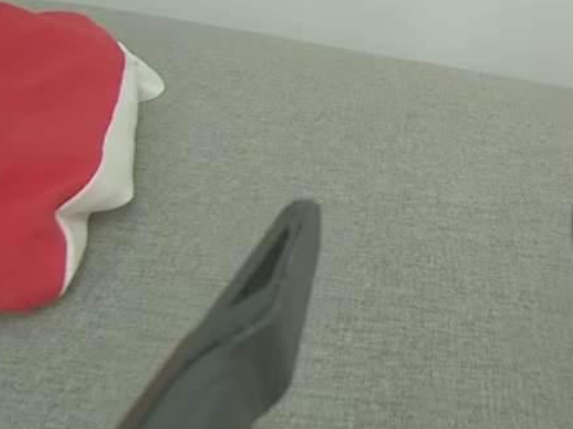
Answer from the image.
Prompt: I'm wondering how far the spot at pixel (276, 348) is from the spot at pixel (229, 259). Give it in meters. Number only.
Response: 0.173

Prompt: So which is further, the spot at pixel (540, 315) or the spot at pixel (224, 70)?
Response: spot at pixel (224, 70)

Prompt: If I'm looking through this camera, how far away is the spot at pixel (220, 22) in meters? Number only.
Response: 0.629

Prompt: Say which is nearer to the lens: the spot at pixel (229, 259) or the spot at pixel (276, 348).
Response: spot at pixel (276, 348)

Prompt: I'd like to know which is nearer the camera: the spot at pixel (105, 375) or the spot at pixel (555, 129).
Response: spot at pixel (105, 375)

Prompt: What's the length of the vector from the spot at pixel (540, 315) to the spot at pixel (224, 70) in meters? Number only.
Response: 0.248

